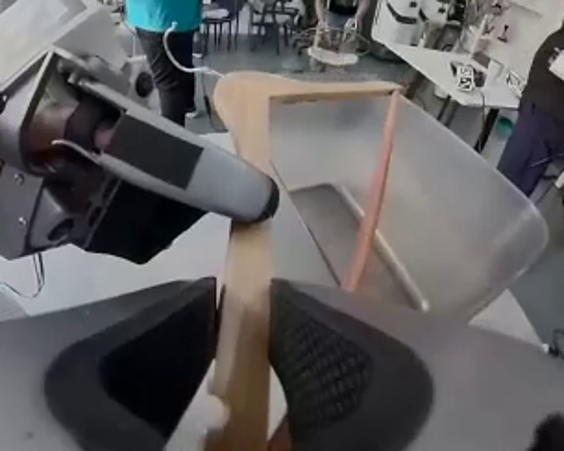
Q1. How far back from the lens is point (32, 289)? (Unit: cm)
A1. That's 35.0 centimetres.

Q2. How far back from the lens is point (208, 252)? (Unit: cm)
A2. That's 44.0 centimetres.

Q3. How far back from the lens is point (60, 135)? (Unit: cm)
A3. That's 10.1 centimetres.

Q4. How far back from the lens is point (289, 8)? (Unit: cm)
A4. That's 283.0 centimetres.

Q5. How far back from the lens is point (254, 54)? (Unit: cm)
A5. That's 292.1 centimetres.

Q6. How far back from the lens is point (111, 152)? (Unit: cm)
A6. That's 9.8 centimetres.

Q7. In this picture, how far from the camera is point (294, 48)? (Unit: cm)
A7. Maybe 316.2 centimetres.

